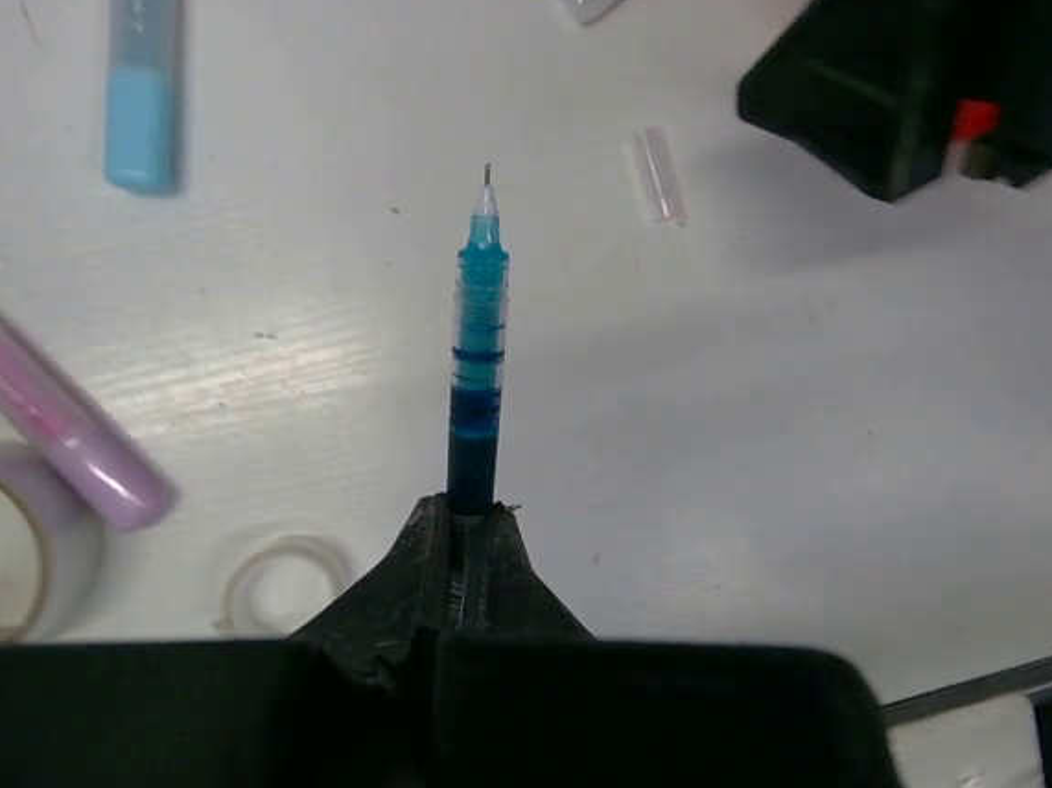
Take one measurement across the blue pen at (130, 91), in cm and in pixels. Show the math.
Actual size: about 2.4 cm
Opposite edges: (107, 91), (173, 93)
Apparent size = sqrt((173 - 107)^2 + (93 - 91)^2) = 66 px
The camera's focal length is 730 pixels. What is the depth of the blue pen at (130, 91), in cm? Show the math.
Depth = focal length * actual size / apparent size = 730 * 2.4 / 66 = 26.5 cm
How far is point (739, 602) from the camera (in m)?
0.344
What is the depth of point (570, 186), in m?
0.320
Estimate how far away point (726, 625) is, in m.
0.344
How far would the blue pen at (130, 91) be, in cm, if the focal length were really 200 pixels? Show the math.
Depth = focal length * actual size / apparent size = 200 * 2.4 / 66 = 7.3 cm
